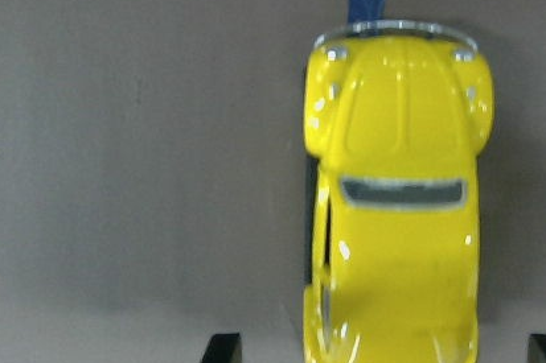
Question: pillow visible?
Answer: no

